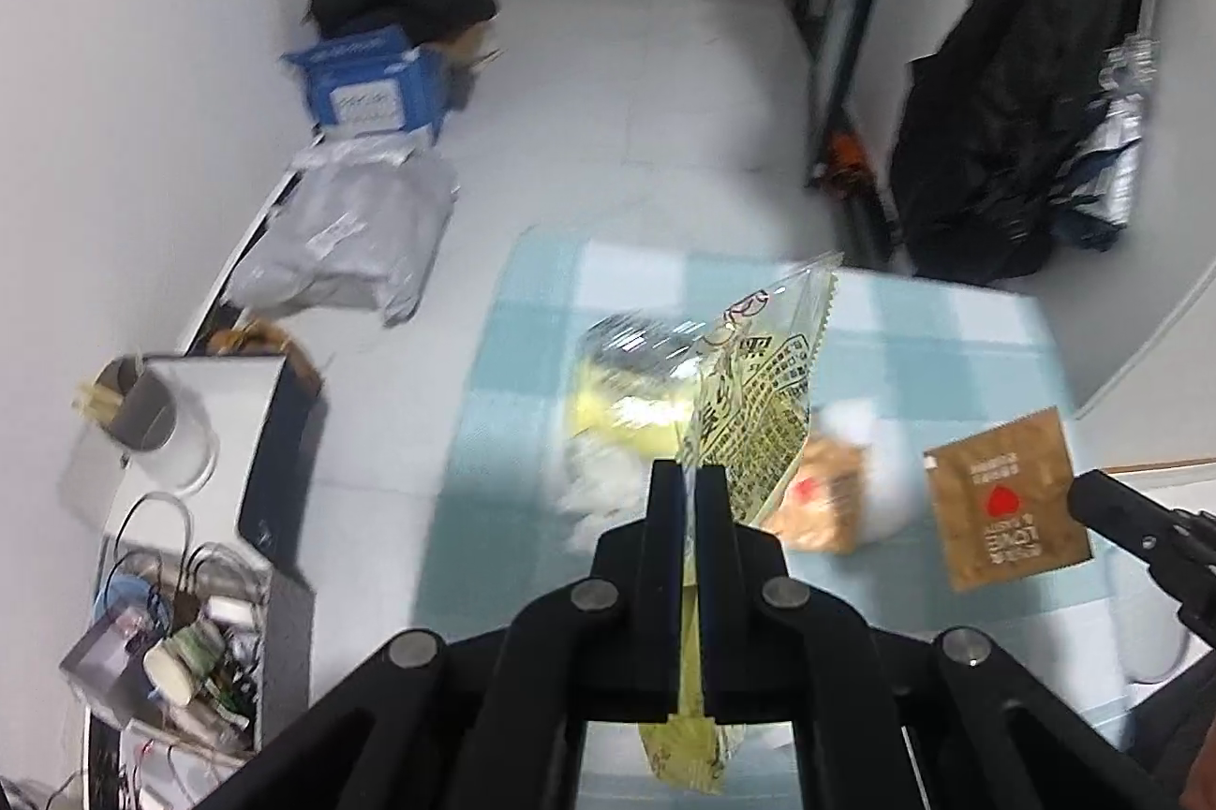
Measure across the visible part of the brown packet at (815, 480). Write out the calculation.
True size ≈ 6.3 cm
Edges: (807, 551), (820, 436)
Size in pixels = √((820 - 807)² + (551 - 436)²) = 116 px
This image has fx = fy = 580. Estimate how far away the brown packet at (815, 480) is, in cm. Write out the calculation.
Depth = focal length · true size / size in pixels = 580 · 6.3 / 116 = 31.5 cm
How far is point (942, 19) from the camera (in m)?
0.768
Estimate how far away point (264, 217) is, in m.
0.865
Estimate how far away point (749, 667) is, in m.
0.067
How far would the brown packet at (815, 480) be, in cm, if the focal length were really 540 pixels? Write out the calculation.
Depth = focal length · true size / size in pixels = 540 · 6.3 / 116 = 29.3 cm
